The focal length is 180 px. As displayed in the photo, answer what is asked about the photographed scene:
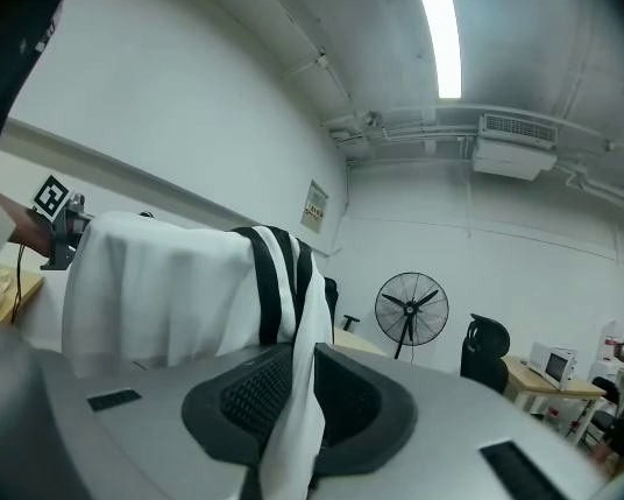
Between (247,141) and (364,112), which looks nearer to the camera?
(247,141)

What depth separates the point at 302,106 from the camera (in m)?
1.698

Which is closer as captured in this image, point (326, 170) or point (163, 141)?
point (163, 141)

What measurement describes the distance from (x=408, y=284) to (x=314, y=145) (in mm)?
1939

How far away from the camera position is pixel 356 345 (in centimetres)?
115.8

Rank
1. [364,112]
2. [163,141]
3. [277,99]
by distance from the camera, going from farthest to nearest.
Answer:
[364,112]
[277,99]
[163,141]

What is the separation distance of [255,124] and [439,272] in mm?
2472

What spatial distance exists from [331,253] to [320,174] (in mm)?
1120

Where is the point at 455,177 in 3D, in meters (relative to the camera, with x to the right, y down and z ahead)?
(1.938, -0.992, 1.924)

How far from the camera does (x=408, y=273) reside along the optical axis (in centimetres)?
178.2

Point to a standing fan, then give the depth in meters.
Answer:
(410, 307), 1.640 meters

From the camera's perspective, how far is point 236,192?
126.0 centimetres

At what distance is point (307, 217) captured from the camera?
205.0 cm

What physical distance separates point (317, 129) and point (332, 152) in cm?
41.4

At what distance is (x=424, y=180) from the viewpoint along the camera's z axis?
7.062 feet

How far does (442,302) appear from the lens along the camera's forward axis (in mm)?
1518

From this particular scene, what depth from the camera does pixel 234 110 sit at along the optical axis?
1106 millimetres

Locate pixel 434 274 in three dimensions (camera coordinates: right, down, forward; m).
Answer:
(1.487, 0.283, 1.878)
